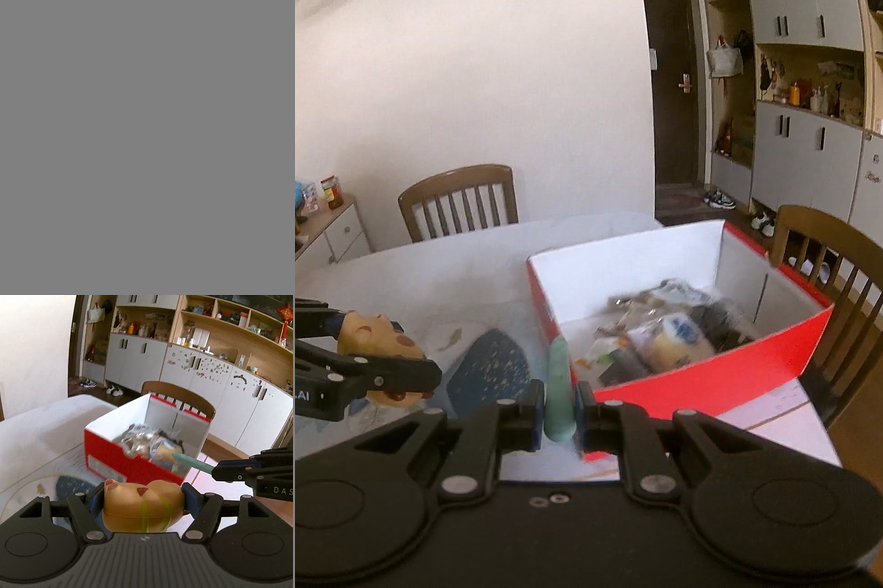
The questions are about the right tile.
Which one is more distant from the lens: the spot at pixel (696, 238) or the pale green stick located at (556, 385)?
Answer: The spot at pixel (696, 238).
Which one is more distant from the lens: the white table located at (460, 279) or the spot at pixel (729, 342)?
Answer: The white table located at (460, 279).
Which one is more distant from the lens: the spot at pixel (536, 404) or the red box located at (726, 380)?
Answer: The red box located at (726, 380).
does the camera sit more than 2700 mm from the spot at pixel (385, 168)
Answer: No.
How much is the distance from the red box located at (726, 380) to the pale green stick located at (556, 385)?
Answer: 0.195 m.
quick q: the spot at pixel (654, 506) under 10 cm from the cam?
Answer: Yes.
